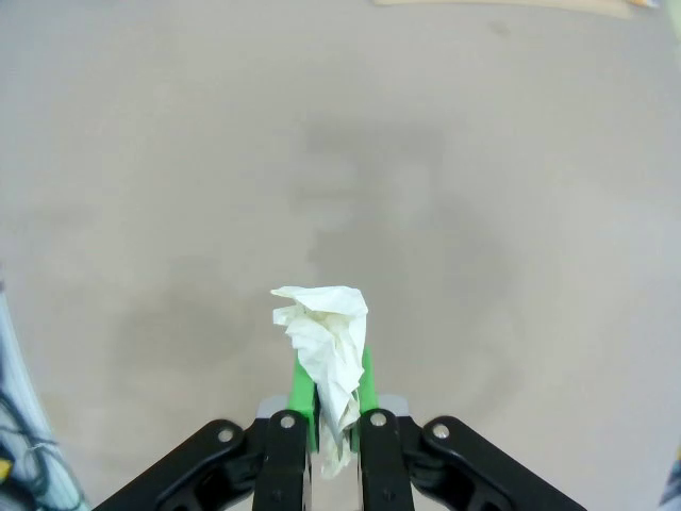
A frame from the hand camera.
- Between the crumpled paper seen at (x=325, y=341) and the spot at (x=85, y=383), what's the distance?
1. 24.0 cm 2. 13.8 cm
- 1. 24.0 cm
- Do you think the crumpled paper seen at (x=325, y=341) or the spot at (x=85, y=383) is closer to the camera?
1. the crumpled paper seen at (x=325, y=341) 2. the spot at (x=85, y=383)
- 1. the crumpled paper seen at (x=325, y=341)
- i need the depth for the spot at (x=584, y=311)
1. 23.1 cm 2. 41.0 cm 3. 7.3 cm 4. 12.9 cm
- 1. 23.1 cm
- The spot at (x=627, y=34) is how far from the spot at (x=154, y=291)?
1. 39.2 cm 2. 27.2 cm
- 1. 39.2 cm
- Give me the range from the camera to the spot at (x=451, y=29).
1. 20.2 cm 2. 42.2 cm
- 1. 20.2 cm
